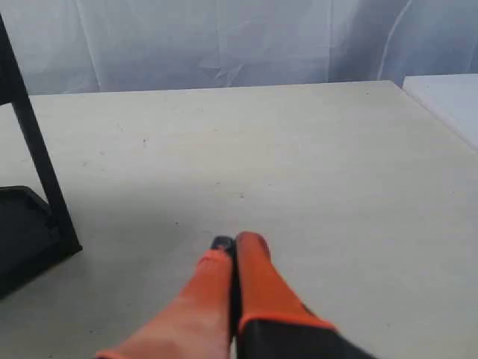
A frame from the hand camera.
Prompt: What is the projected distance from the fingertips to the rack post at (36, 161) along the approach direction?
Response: about 0.162 m

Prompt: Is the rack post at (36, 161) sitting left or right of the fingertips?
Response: left

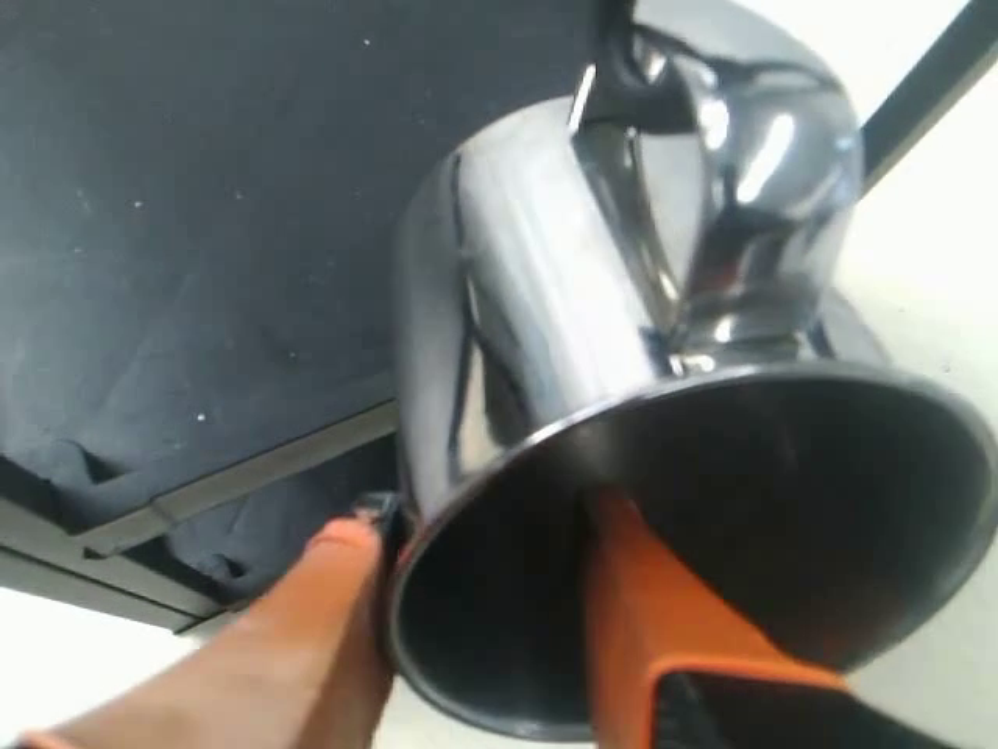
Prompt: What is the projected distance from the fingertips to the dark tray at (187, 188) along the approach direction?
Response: about 0.101 m

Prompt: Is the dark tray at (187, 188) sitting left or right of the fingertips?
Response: left

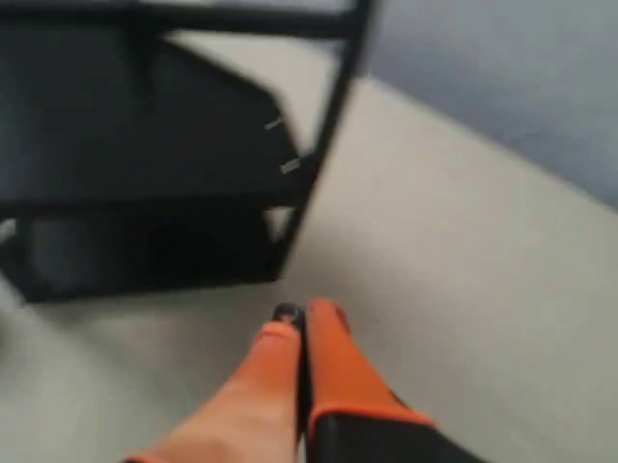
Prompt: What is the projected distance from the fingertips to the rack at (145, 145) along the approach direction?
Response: about 0.231 m

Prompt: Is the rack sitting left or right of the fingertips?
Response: left

